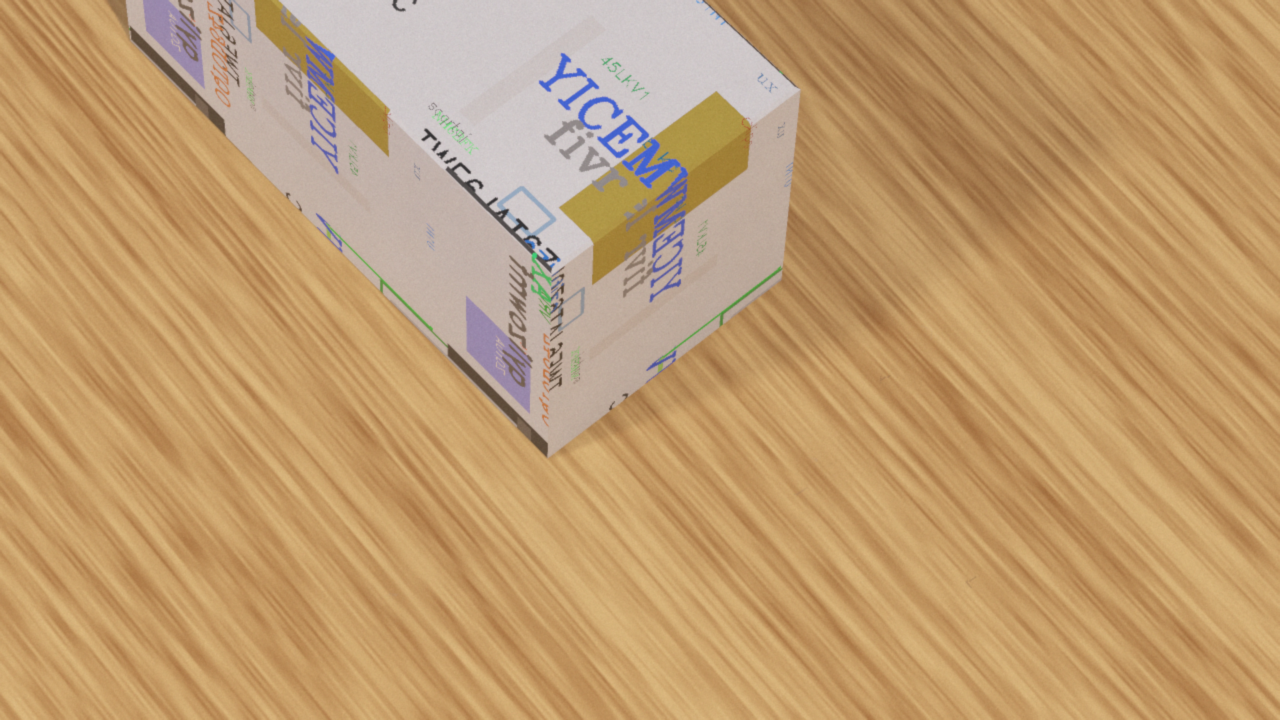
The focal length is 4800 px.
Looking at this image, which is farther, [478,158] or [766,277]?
[766,277]

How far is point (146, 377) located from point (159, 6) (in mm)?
75

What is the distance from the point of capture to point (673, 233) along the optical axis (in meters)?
0.898

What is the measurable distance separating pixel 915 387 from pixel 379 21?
0.131 meters

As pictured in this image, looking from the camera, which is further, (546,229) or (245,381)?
(245,381)

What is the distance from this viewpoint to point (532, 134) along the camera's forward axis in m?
0.886

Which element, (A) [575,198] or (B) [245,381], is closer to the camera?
(A) [575,198]

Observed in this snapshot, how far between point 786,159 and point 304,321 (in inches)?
4.11

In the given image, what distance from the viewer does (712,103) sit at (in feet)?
2.922

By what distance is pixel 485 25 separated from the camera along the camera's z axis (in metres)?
0.898

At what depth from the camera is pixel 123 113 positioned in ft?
3.181

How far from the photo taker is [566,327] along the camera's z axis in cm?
89.3

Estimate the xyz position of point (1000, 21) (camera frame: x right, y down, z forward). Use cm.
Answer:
(7.4, -7.0, 98.7)

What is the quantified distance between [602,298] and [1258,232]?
0.148m

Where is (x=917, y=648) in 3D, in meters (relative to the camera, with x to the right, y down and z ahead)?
(0.053, 0.055, 0.913)

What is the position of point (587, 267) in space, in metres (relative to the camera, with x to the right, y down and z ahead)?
(-0.010, -0.017, 0.881)

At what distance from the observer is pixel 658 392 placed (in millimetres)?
940

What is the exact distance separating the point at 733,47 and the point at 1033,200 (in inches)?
3.76

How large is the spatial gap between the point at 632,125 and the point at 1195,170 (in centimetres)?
14.0

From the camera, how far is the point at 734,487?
3.051 ft

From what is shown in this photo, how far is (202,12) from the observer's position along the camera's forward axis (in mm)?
934
